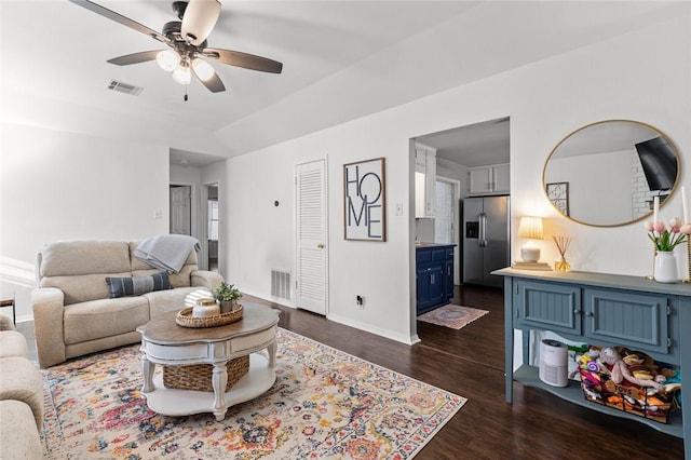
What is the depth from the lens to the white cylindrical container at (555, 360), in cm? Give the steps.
Edge pixels: (553, 339), (553, 387)
Physical size parallel to the image plane ≈ 31.1 cm
Size in the image = 387 − 339 = 48 px
Focal length ≈ 310 px
Distance from the camera = focal length × physical size / size in the image = 310 × 31.1 / 48 = 200.9 cm
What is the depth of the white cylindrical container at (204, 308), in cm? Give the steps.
Edge pixels: (192, 309), (219, 306)
Physical size parallel to the image plane ≈ 19.1 cm
Size in the image = √((219 − 192)² + (309 − 306)²) = 27 px
Distance from the camera = focal length × physical size / size in the image = 310 × 19.1 / 27 = 219.3 cm
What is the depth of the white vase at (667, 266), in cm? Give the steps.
Edge pixels: (666, 251), (666, 283)
Physical size parallel to the image plane ≈ 17.4 cm
Size in the image = 283 − 251 = 32 px
Distance from the camera = focal length × physical size / size in the image = 310 × 17.4 / 32 = 168.6 cm
